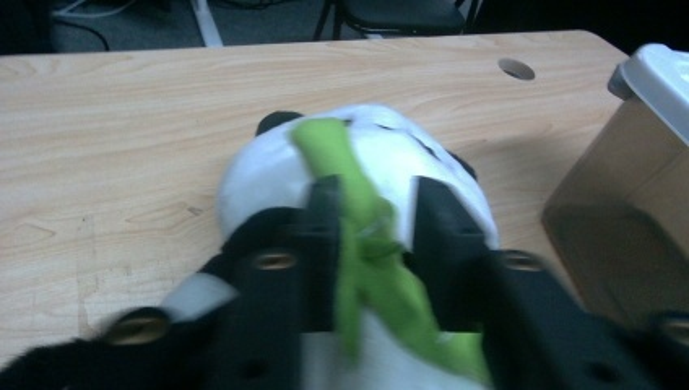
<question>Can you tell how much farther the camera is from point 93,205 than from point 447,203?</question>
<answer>The front-to-back separation from point 447,203 back to point 93,205 is 0.133 m.</answer>
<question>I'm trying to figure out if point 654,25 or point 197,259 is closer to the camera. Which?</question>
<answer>Looking at point 654,25 and point 197,259, the camera sits closer to point 197,259.</answer>
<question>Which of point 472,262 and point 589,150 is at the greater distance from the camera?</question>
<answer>Comparing point 589,150 and point 472,262, the more distant object is point 589,150.</answer>
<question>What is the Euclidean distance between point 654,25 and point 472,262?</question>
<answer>The real-world distance between point 654,25 and point 472,262 is approximately 1.387 m.</answer>
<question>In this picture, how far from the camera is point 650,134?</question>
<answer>Point 650,134 lies at roughly 0.208 m from the camera.</answer>
